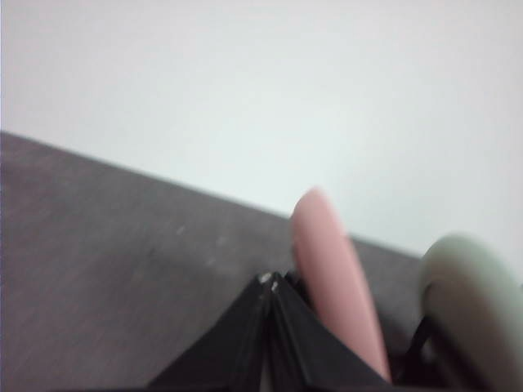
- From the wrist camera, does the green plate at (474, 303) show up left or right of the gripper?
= right
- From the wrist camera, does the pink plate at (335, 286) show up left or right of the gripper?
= right
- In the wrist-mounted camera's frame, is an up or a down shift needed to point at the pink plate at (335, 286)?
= down
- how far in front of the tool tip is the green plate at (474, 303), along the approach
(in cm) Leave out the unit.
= 15.8
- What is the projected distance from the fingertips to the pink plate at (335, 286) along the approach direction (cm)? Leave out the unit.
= 7.4
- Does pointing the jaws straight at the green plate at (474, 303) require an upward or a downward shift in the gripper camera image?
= down
